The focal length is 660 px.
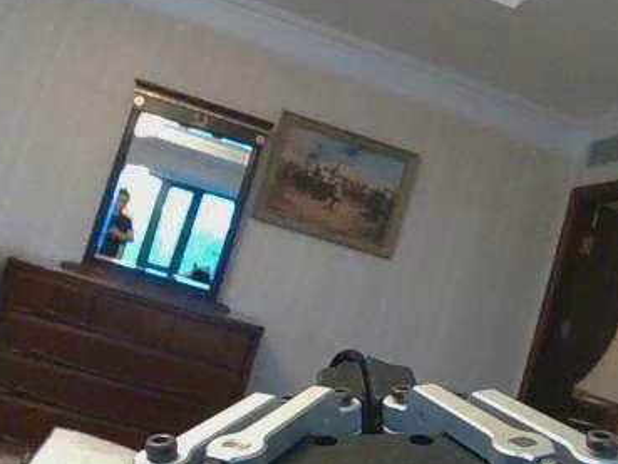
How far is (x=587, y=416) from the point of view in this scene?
3.510 meters

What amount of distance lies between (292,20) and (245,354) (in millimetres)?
1821

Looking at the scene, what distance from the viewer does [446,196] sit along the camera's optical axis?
12.293 ft

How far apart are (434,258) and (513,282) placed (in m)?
0.498

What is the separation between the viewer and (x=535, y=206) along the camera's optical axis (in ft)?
12.595

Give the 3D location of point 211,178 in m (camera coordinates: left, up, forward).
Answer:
(0.506, 0.284, 3.492)

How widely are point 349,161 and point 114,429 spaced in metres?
1.803

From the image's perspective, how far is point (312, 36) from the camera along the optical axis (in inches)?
143.49

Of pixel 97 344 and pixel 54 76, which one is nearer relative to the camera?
pixel 97 344

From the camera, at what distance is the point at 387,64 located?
12.185ft

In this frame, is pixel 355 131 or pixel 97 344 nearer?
pixel 97 344

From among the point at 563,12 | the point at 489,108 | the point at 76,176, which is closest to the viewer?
the point at 563,12

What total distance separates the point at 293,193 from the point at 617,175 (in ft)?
5.639

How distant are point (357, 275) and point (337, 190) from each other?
48.2 centimetres

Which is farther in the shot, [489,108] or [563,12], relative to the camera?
[489,108]

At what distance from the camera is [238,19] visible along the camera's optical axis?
3577 millimetres

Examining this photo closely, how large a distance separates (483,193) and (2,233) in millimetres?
2588

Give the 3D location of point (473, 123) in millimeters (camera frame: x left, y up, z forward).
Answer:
(-950, 630, 3790)

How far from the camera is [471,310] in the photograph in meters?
3.747

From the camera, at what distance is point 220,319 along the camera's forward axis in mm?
3023

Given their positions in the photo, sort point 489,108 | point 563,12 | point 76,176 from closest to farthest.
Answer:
1. point 563,12
2. point 76,176
3. point 489,108

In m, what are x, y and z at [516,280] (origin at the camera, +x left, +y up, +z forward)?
(-1.205, -0.279, 3.802)

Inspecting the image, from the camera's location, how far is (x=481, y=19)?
10.047 ft
